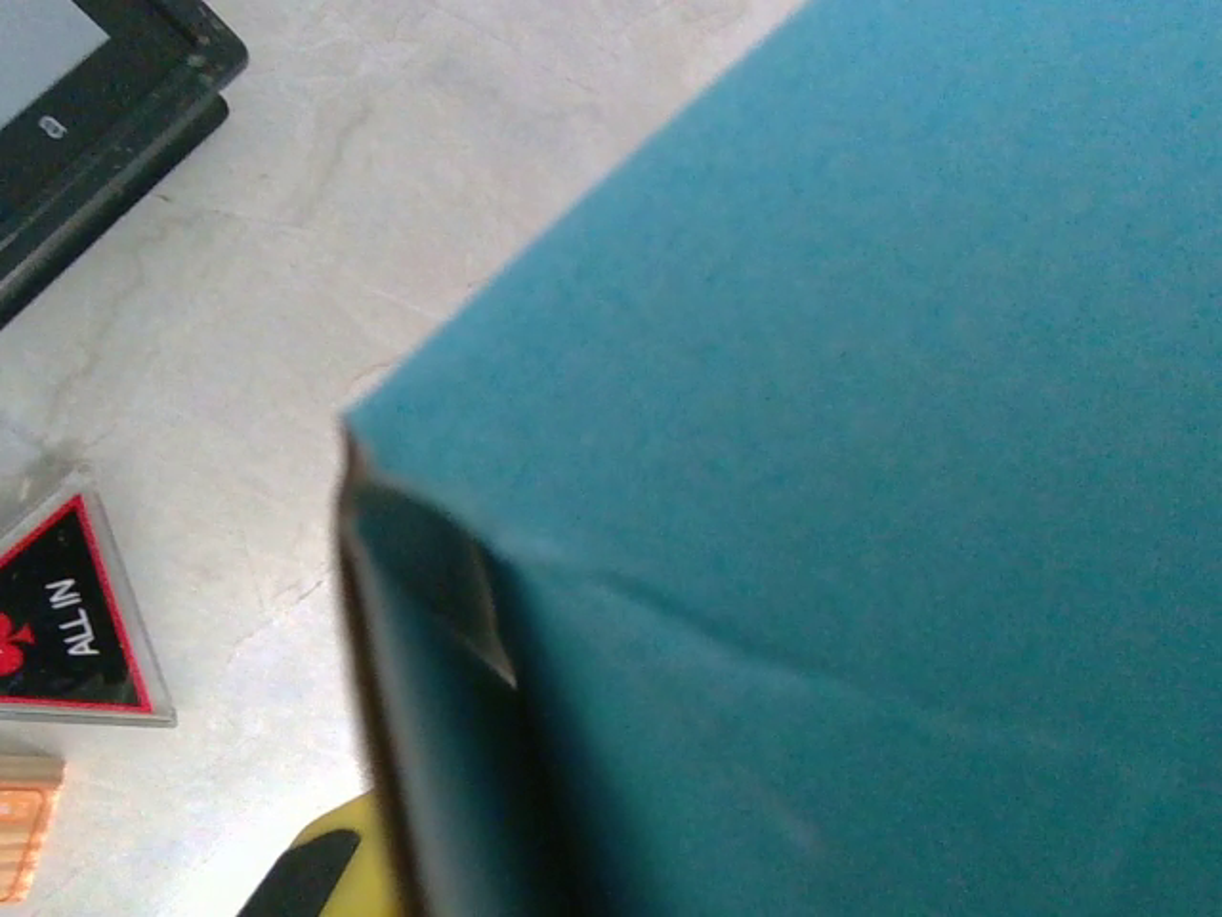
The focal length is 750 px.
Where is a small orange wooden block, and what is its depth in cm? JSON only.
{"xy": [31, 782], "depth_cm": 17.2}
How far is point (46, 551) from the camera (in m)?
0.175
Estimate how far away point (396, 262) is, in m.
0.219
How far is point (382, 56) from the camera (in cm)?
21.2
